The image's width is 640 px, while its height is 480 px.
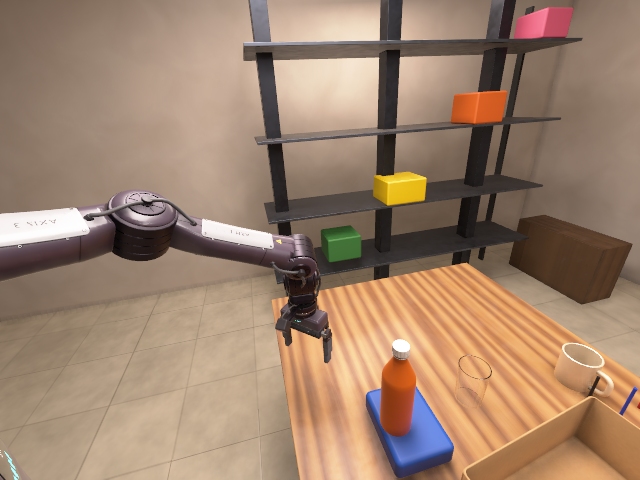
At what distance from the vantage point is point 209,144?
7.167 feet

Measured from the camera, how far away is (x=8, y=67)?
5.755 feet

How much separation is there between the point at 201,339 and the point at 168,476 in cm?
84.3

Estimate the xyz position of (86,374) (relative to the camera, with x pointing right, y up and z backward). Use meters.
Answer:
(-1.447, -0.834, -1.780)

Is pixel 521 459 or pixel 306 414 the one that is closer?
pixel 521 459

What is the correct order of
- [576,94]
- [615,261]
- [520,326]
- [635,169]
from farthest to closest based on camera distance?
[576,94]
[635,169]
[615,261]
[520,326]

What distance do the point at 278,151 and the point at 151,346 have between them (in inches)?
61.98

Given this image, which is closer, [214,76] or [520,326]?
[520,326]

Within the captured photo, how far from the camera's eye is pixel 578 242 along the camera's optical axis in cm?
206.2

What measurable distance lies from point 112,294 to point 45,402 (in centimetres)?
97.8

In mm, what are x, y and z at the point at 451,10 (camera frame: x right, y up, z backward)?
(1020, 1779, -2227)

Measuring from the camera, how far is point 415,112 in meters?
2.47

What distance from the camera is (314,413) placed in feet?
2.33

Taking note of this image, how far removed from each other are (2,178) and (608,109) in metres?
4.54

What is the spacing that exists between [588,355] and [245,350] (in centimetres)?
170.1

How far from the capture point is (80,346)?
2.01m

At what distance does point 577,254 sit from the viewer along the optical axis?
208.1 centimetres

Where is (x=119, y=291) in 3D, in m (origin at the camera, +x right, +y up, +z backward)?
(-1.716, -0.441, -2.458)

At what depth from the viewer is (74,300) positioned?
94.35 inches

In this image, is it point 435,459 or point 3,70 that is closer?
point 435,459

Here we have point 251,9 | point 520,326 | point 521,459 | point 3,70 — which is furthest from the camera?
point 3,70

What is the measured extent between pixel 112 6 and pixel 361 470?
261.5 centimetres

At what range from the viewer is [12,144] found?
74.88 inches
